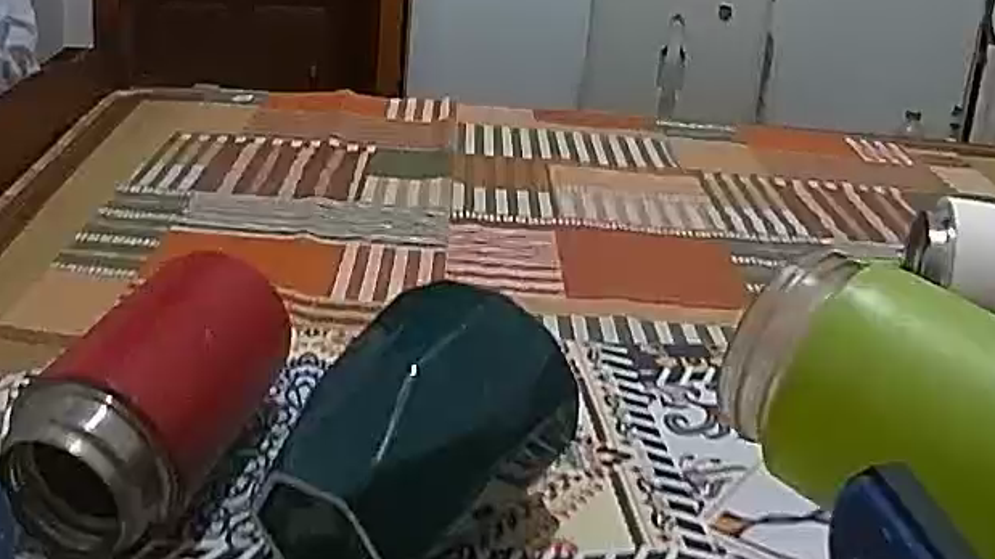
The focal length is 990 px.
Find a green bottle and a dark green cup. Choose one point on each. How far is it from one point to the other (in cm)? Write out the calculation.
Green bottle: at (855, 362), depth ≈ 20.9 cm
Dark green cup: at (444, 405), depth ≈ 26.0 cm
Gap in the image plane ≈ 9.5 cm
Depth gap = 26.0 − 20.9 = 5.1 cm
Distance = √(gap in the image plane² + depth gap²) = √(9.5² + 5.1²) = 10.8 cm
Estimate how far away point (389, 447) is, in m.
0.247
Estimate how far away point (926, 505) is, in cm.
9.6
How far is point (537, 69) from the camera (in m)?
2.275
